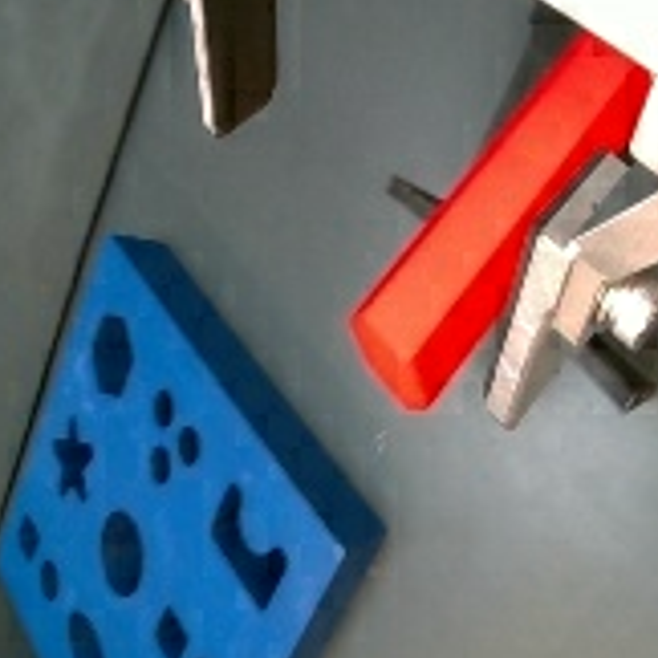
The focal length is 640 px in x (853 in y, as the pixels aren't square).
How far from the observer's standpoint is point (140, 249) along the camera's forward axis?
42.9 cm

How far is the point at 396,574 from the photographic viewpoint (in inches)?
14.08

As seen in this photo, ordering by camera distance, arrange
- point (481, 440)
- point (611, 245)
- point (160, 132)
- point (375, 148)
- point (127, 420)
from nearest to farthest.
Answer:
point (611, 245), point (481, 440), point (375, 148), point (127, 420), point (160, 132)

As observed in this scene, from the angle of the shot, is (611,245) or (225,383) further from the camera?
(225,383)

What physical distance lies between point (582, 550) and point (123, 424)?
27.7 centimetres

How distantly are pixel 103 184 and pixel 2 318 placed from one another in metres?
0.119

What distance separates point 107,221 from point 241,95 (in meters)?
0.384

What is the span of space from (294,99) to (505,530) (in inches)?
9.03

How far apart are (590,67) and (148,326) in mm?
271

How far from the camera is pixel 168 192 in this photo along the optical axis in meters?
0.459

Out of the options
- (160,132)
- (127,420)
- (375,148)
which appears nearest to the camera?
(375,148)

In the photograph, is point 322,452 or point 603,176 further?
point 322,452

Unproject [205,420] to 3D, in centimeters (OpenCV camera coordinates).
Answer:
(-7.2, 4.0, 37.0)

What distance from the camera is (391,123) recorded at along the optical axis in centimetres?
36.4

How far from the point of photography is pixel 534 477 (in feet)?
1.045

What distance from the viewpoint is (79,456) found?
457 millimetres

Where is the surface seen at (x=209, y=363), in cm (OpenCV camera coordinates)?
(-7.1, 1.5, 37.6)

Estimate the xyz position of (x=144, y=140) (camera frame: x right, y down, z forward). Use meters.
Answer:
(-0.137, -0.105, 0.474)

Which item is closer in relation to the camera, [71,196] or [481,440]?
[481,440]

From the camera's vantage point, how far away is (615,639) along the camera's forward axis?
0.296 metres

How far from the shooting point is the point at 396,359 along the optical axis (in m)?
0.228

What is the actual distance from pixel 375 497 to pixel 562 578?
10.6cm

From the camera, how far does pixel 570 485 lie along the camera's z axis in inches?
12.16
